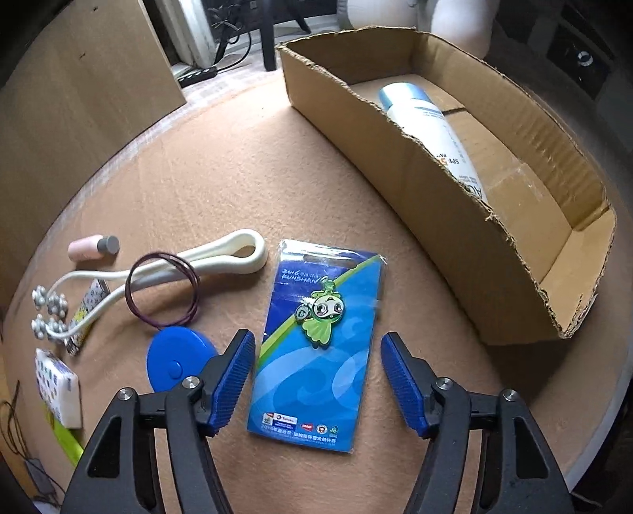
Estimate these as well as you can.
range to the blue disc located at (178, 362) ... 0.111 metres
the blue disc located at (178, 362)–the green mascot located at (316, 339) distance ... 0.078 metres
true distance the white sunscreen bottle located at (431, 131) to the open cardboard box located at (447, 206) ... 0.070 metres
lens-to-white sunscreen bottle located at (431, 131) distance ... 0.125 metres
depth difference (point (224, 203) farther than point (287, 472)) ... 0.056 metres
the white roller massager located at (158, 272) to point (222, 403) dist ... 0.089 metres
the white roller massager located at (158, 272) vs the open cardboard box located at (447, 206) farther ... The white roller massager
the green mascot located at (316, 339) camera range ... 0.116 metres
